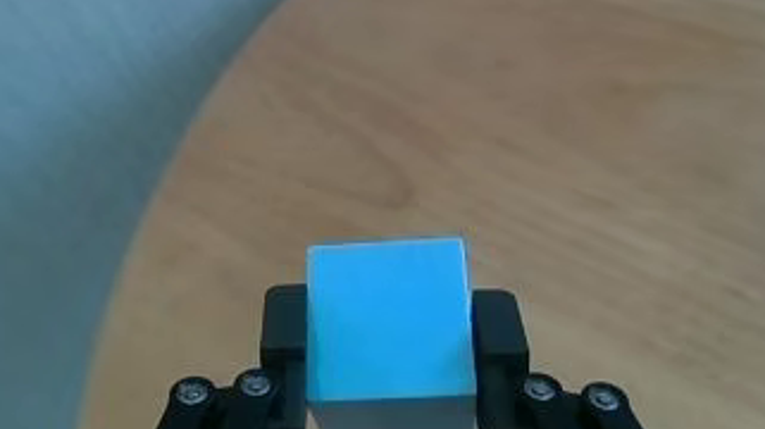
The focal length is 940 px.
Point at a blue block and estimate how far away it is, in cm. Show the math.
Location: (387, 301)
Opposite edges: (307, 346), (469, 336)
Apparent size = √((469 − 307)² + (346 − 336)²) = 162 px
True size ≈ 2.8 cm
Depth = focal length × true size / apparent size = 940 × 2.8 / 162 = 16.2 cm
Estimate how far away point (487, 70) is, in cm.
36.3
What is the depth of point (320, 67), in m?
0.39
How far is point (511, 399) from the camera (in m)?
0.15
